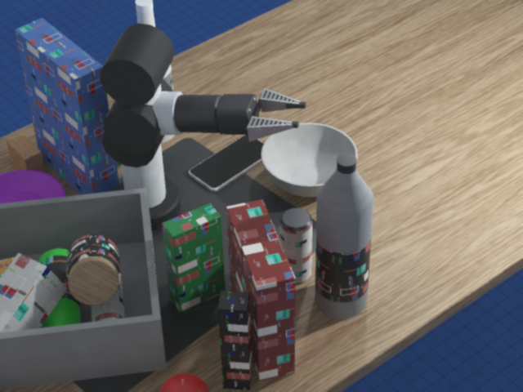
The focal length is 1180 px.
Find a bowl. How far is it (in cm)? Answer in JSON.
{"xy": [305, 157], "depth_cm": 222.4}
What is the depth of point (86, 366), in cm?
184.0
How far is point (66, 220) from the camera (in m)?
2.016
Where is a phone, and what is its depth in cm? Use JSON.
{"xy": [228, 163], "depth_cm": 221.8}
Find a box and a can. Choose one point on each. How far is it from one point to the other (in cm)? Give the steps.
Box: at (194, 257), depth ≈ 189.2 cm
Can: at (297, 242), depth ≈ 192.9 cm
Gap in the image plane ≈ 16.8 cm
Depth gap = 192.9 − 189.2 = 3.7 cm
Total distance = √(gap in the image plane² + depth gap²) = √(16.8² + 3.7²) = 17.2 cm
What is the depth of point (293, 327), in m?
1.787
